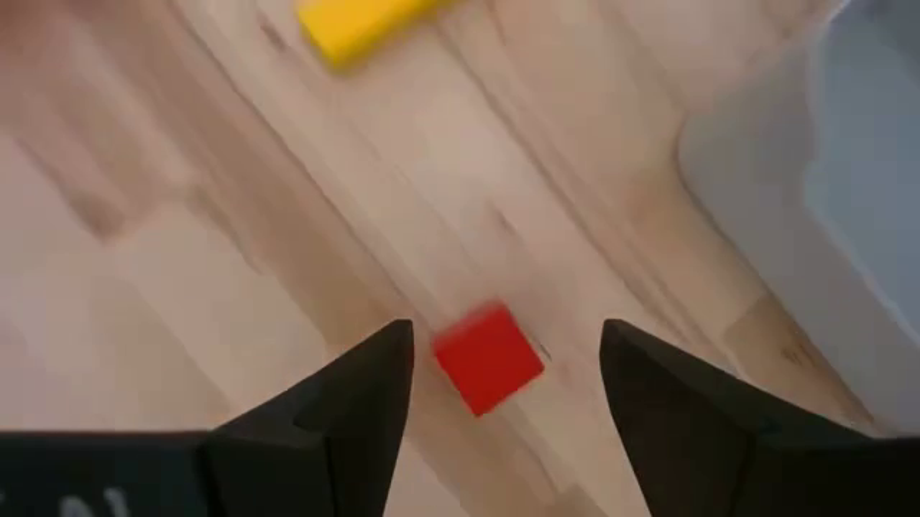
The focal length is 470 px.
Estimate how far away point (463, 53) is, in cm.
18.9
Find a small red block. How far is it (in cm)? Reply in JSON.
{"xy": [489, 356], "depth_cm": 17.2}
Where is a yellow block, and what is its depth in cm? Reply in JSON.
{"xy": [367, 25], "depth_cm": 17.3}
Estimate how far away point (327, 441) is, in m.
0.058
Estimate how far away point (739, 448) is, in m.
0.060
